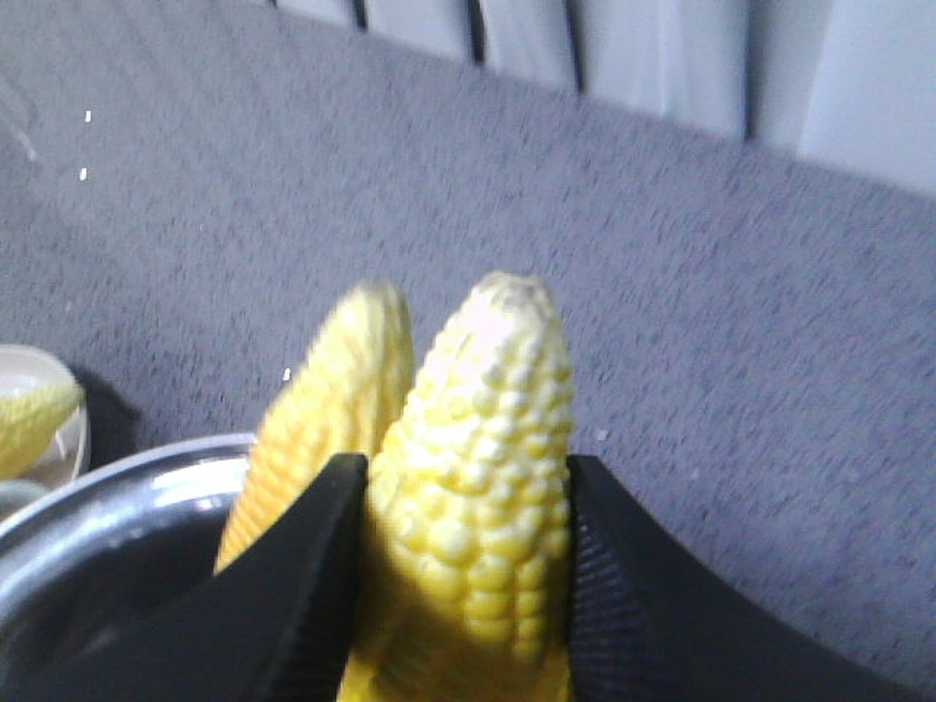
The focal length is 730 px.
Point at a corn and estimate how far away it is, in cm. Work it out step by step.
Position in the image: (459, 622)
Opposite edges: (367, 486), (566, 488)
Apparent size = √((566 − 367)² + (488 − 486)²) = 199 px
Real size ≈ 2.9 cm
Distance from the camera = focal length × real size / apparent size = 730 × 2.9 / 199 = 10.6 cm
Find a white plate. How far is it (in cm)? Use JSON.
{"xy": [27, 369], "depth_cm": 40.7}
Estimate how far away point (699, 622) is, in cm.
7.1
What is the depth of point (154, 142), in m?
0.55
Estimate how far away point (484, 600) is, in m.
0.10
